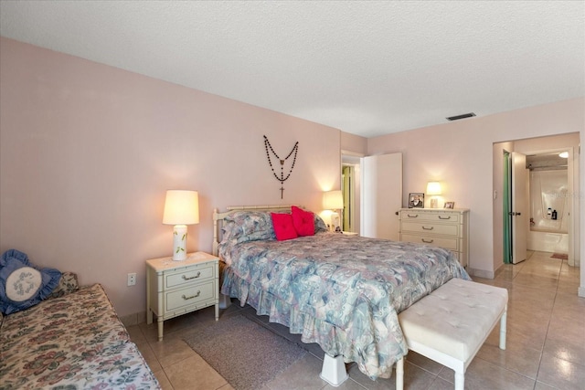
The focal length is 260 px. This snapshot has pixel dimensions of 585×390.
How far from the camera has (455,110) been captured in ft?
12.0

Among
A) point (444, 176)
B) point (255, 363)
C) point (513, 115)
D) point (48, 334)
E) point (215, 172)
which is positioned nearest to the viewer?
point (48, 334)

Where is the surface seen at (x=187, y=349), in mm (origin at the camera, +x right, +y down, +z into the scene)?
(-843, 1244, 2119)

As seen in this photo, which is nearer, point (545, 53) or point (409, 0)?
point (409, 0)

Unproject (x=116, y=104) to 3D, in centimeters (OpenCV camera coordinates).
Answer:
(-163, -84, 244)

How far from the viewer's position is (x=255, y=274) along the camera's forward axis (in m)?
2.38

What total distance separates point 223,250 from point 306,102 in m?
2.10

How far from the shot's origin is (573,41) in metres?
2.03

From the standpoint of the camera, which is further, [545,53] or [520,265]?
[520,265]

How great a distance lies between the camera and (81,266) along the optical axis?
7.47 ft

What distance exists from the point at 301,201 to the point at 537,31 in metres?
3.02

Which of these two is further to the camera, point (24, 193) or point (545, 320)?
point (545, 320)

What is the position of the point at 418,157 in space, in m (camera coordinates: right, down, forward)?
(2.23, -0.67, 4.68)

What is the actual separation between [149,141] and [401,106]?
3.10 meters

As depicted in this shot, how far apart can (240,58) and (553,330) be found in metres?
3.69

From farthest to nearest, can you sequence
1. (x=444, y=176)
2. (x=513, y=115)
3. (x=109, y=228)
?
(x=444, y=176), (x=513, y=115), (x=109, y=228)

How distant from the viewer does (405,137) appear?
4.86 m

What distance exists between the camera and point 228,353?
206 centimetres

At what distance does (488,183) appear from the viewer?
3.93m

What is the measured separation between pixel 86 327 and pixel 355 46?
265cm

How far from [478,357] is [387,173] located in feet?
11.4

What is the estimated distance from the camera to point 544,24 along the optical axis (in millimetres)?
1845

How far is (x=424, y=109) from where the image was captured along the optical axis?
3637mm
